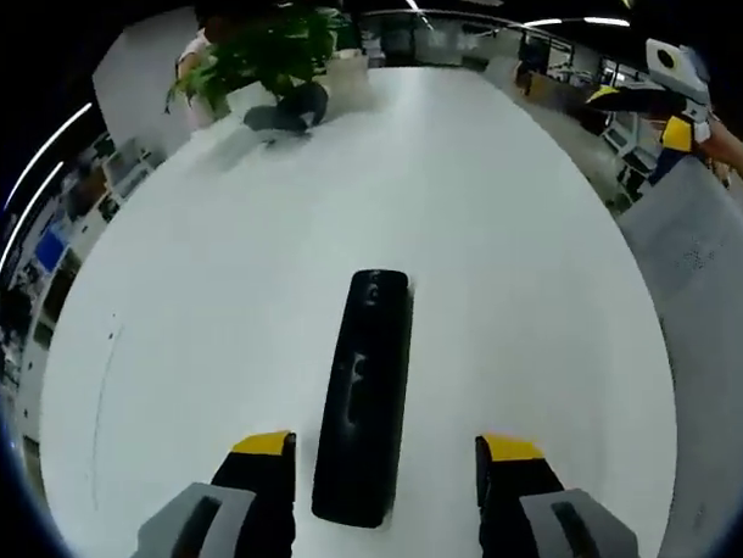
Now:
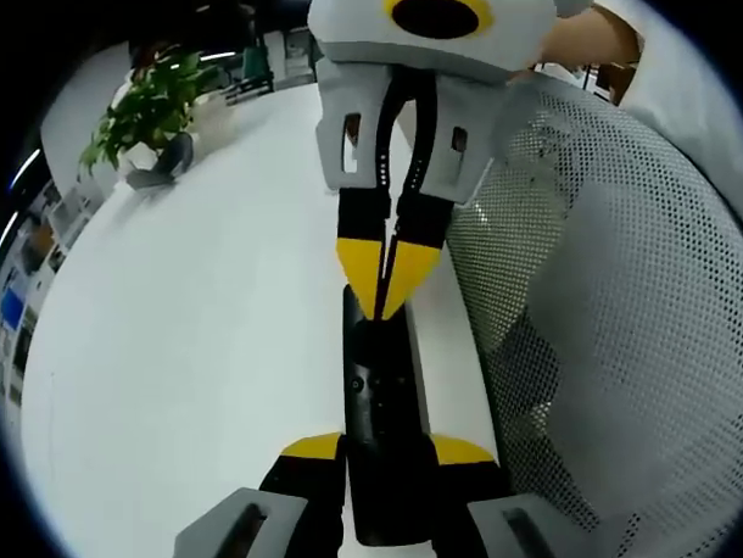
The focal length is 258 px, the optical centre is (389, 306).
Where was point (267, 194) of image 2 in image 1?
[479, 177]
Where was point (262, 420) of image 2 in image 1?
[570, 421]
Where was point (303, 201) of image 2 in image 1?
[529, 200]
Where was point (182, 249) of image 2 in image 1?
[381, 208]
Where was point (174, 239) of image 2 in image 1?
[356, 193]
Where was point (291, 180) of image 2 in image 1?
[497, 170]
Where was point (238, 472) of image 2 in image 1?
hidden
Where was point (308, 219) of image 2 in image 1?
[546, 223]
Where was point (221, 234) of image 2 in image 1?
[444, 206]
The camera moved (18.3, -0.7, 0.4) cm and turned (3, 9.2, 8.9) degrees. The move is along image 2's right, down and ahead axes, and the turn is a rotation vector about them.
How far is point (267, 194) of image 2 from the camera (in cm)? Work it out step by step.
Match in image 1: (479, 177)
Lens distortion: too large to triangulate
Depth ~ 26.5 cm
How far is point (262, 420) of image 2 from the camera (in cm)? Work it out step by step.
Match in image 1: (570, 421)
Lens distortion: too large to triangulate
Depth ~ 13.3 cm
